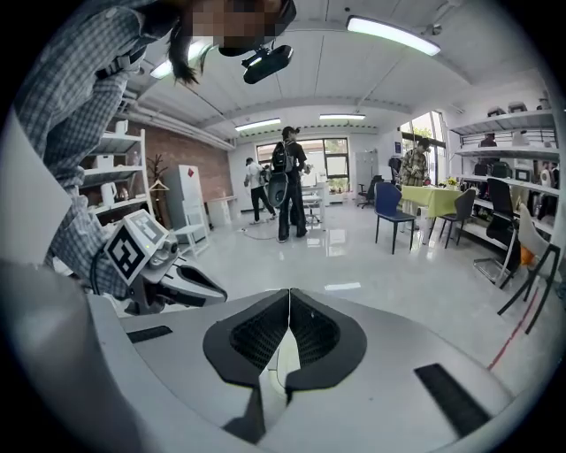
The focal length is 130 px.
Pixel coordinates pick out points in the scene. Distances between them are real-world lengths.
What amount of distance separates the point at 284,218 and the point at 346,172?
12.205 ft

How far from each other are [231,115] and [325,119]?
2727 millimetres

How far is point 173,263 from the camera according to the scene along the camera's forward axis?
173mm

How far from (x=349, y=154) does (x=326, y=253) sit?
4213 millimetres

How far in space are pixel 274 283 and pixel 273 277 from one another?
0.093 m

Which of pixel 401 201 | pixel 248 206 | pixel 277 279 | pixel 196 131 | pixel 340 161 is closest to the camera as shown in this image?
pixel 277 279

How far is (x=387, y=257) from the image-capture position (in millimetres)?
1293

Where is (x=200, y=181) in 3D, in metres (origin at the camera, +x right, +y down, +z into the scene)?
(-2.403, -1.210, 3.221)

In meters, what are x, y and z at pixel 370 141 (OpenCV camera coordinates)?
(2.979, -3.026, 3.874)

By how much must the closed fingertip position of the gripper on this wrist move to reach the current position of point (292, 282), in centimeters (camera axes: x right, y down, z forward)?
(5.0, 46.7, 106.1)

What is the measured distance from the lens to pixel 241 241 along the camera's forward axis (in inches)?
87.86

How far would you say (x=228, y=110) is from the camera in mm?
2472

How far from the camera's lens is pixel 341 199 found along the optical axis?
15.230ft

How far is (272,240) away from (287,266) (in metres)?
0.830

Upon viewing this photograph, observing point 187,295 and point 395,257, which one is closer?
point 187,295

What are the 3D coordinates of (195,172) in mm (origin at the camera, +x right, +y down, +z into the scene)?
(-1881, -1101, 2334)

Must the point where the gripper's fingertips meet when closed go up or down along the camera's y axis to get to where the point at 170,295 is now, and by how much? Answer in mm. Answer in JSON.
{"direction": "down", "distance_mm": 41}

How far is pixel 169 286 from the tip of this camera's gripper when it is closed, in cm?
14.9

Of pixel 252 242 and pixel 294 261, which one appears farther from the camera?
pixel 252 242

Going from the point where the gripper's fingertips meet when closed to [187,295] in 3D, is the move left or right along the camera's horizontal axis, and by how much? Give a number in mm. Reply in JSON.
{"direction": "left", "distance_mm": 127}

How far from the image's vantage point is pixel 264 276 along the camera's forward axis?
1.288 metres

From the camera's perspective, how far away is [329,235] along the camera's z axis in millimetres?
2108

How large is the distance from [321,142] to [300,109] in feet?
5.493

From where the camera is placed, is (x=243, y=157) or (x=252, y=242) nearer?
(x=252, y=242)

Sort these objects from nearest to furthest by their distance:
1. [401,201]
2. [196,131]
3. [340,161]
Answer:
[401,201] < [196,131] < [340,161]

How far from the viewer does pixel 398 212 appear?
1450 mm

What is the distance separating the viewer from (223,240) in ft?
7.809
